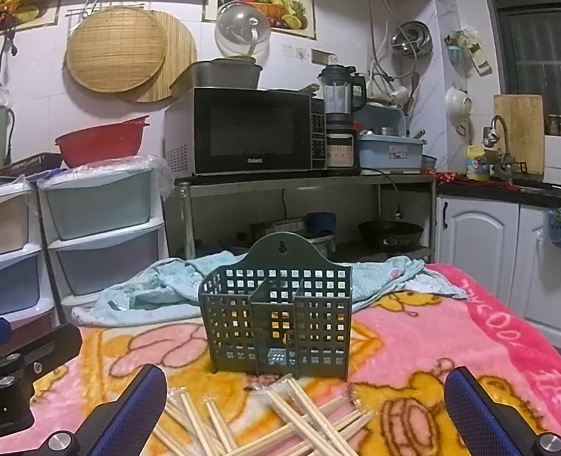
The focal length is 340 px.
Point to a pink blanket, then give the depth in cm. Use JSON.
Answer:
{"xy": [501, 354], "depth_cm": 36.1}

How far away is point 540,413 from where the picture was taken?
0.796 ft

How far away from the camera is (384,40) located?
5.695ft

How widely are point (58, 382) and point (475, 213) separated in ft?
5.171

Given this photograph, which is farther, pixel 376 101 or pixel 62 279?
pixel 376 101

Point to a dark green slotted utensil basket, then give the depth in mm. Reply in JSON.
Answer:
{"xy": [277, 321], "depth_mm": 389}

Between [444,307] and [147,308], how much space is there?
55.1cm

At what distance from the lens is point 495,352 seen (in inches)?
14.33

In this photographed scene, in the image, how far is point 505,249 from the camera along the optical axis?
124.4 centimetres

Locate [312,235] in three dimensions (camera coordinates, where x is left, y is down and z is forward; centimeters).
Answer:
(-11.5, 2.7, 122.4)

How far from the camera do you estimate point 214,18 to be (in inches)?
48.77

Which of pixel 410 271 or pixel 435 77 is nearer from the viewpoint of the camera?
pixel 410 271

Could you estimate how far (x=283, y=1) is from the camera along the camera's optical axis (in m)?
1.394

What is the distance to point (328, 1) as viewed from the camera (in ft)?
4.991

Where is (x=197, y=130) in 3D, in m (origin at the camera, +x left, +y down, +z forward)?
(0.233, -0.276, 0.910)

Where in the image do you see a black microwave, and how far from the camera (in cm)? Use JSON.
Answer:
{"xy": [253, 131], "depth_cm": 99.5}

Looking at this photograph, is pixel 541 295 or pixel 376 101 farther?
pixel 376 101

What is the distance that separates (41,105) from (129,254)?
2.232ft

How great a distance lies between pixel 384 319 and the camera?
0.518 m

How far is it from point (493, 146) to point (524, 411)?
1583 millimetres
